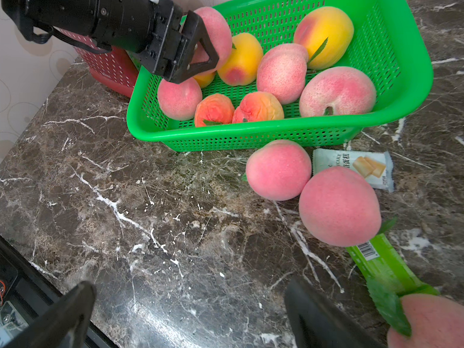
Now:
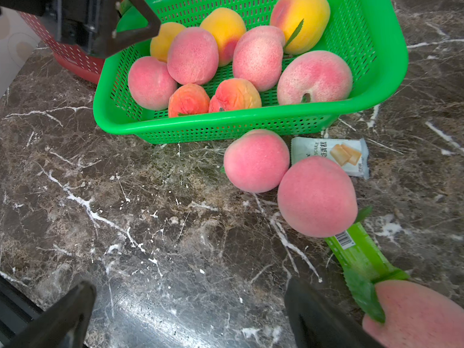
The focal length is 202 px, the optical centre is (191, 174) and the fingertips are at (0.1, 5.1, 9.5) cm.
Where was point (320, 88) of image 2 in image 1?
[343, 101]
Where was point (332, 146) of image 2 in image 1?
[354, 158]
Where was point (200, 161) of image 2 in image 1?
[222, 169]
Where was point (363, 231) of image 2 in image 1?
[388, 244]
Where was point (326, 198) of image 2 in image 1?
[348, 207]
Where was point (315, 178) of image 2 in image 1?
[337, 187]
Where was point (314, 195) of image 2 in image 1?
[336, 203]
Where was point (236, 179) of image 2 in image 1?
[258, 186]
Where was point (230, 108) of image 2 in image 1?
[253, 119]
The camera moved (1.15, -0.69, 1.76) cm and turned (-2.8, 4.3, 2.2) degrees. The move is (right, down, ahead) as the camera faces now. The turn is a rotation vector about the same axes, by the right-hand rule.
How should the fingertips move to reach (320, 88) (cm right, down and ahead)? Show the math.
In image 1: (343, 101)
Lens distortion: small
With the camera's turn undone = (343, 101) rotated by (2.8, -4.3, -2.2) degrees = (320, 88)
Parallax in x = 320 - 320 = 0 px, too small to triangulate
Estimated depth: about 23.7 cm
Right of the camera: about 15.2 cm
Down from the camera: about -9.5 cm
Offset = (right, down, depth) - fingertips = (15.2, -9.5, 23.7) - (0.1, 5.1, 9.5) = (15.1, -14.6, 14.2) cm
Would closing now pinch that exact spot? no
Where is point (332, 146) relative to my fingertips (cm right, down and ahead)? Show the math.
In image 1: (354, 158)
Lens distortion: small
With the camera's turn undone = (354, 158) rotated by (2.8, -4.3, -2.2) degrees = (330, 143)
Parallax in y = 143 - 146 = -3 px, too small to triangulate
Estimated depth: about 26.4 cm
Right of the camera: about 18.4 cm
Down from the camera: about -3.5 cm
Offset = (right, down, depth) - fingertips = (18.4, -3.5, 26.4) - (0.1, 5.1, 9.5) = (18.3, -8.6, 16.9) cm
Would closing now pinch that exact spot? no
